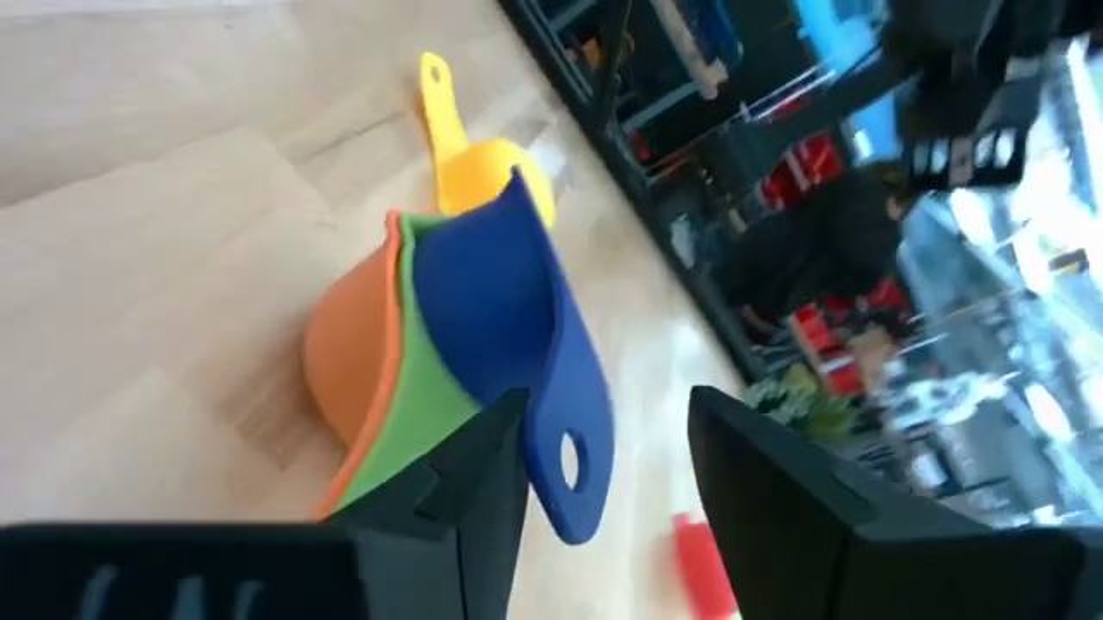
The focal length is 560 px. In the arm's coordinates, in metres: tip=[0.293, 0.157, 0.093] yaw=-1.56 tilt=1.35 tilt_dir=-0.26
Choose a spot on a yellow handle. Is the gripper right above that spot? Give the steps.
Yellow handle: pixel (438, 97)
Spot straight below the gripper: (301, 566)
Gap right in the image ≈ -0.027 m, ignoring height (the point only appears right of the landing spot because of the viewpoint)
Gap up in the image ≈ 0.274 m
Image right, in the arm's axes = (cos(yaw), sin(yaw)) = (cos(-1.56), sin(-1.56)) = (0.011, -1.000)
Image up, in the arm's axes = (-sin(yaw), cos(yaw)) = (1.000, 0.011)
Move = gap right × image right + gap up × image up = -0.027 × (0.011, -1.000) + 0.274 × (1.000, 0.011) = (0.274, 0.030) m
Goal = tip + move = (0.293, 0.157) + (0.274, 0.030) = (0.567, 0.187) m
Length of the move = √(0.274² + 0.030²) = 0.276 m
Lined up (within 0.02 m)? 0.276 ≥ 0.02, so no
